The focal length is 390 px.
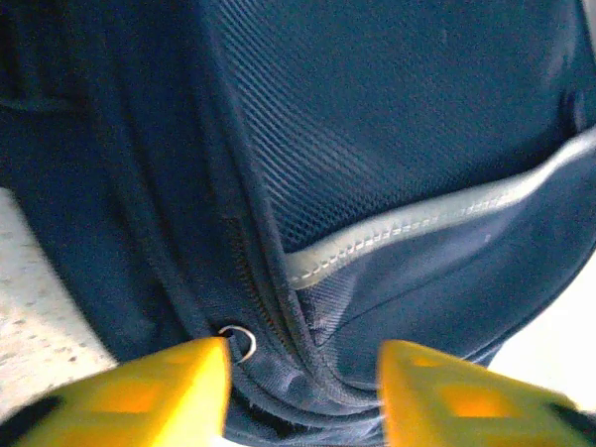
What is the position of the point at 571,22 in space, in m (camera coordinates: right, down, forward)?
(0.144, -0.106, 0.201)

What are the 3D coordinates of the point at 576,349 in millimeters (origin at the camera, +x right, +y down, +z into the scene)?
(356, 161, 490)

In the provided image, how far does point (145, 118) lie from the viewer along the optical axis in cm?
11.1

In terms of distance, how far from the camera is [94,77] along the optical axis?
0.358 feet

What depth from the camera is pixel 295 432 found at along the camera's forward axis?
14.5 centimetres

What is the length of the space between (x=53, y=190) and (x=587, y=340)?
63.3 cm

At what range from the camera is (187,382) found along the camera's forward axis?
6.9 cm

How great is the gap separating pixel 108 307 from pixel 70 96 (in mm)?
75

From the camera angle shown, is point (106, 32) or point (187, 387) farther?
point (106, 32)

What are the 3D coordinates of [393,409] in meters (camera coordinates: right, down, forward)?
(0.020, 0.038, 0.079)

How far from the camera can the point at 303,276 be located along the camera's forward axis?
0.105 m

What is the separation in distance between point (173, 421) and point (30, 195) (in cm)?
11.1

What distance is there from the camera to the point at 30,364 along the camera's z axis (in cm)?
15.7

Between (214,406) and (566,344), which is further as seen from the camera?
(566,344)

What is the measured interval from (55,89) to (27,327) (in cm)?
9.8

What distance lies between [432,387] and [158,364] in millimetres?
52

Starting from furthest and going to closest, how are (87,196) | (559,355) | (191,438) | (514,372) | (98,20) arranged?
(559,355), (514,372), (87,196), (98,20), (191,438)

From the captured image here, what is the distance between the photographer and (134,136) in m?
0.113

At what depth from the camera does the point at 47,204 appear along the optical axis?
13.3cm

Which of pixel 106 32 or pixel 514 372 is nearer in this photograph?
pixel 106 32

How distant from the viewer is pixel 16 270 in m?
0.154

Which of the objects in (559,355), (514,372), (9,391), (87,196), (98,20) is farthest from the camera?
(559,355)

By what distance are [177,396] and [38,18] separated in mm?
124
